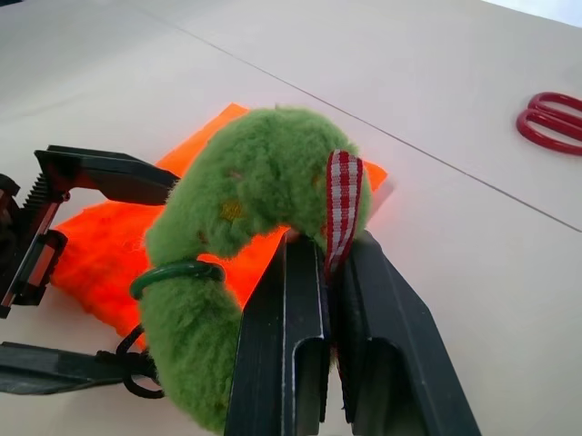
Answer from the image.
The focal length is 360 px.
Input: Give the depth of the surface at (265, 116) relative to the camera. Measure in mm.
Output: 81
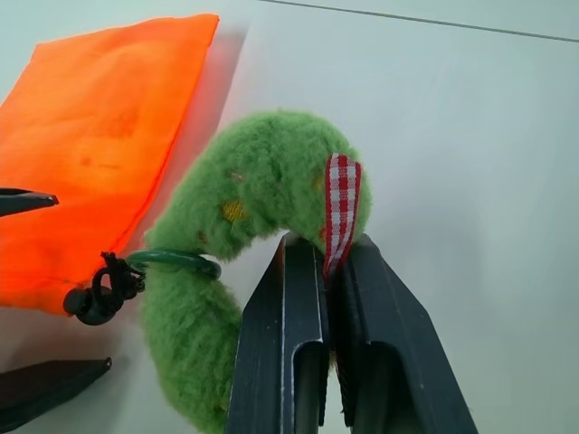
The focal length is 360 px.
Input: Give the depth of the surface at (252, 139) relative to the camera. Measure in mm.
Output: 79
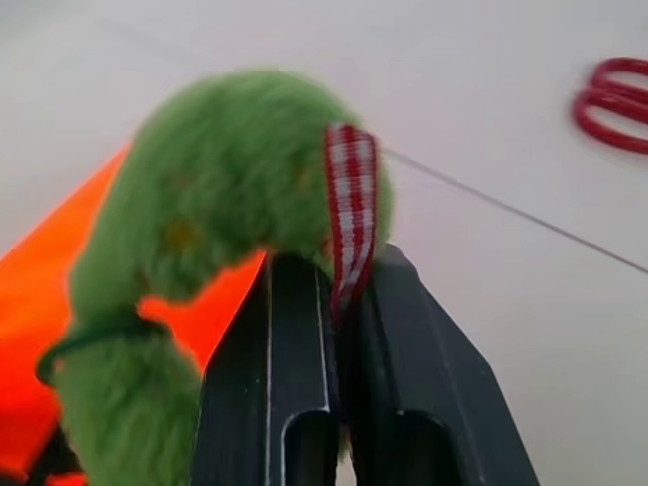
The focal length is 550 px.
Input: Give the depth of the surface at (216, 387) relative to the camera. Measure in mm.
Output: 71
